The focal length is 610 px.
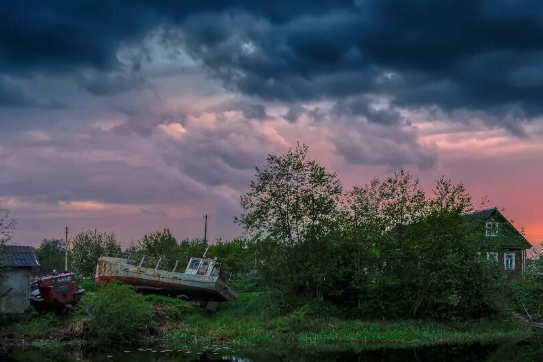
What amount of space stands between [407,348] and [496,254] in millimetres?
22517

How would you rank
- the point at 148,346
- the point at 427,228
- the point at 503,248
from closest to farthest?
the point at 148,346, the point at 427,228, the point at 503,248

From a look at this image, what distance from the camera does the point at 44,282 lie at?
30.7 m

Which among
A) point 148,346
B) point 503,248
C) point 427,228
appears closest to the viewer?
point 148,346

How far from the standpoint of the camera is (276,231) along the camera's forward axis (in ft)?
117

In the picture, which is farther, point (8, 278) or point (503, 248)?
point (503, 248)

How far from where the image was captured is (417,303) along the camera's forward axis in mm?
34510

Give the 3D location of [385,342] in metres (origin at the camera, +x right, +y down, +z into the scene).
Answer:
(5.52, 7.81, 29.31)

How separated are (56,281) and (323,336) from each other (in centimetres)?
1348

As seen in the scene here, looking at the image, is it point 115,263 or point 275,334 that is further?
point 115,263

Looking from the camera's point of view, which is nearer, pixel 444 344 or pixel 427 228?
pixel 444 344

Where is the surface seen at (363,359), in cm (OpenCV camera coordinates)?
(366, 712, 2417)

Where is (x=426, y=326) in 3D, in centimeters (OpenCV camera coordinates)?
(845, 795, 3284)

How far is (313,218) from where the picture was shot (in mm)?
35561

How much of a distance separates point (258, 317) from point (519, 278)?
797 inches

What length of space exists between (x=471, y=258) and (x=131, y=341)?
18.8 meters

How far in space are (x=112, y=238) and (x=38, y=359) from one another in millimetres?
34376

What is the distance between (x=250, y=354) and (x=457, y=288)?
13917 millimetres

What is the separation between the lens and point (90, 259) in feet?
175

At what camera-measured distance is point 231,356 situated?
2537cm

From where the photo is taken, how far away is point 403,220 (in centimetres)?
3555

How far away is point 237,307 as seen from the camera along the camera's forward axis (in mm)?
37675

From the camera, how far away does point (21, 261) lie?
31.2 meters
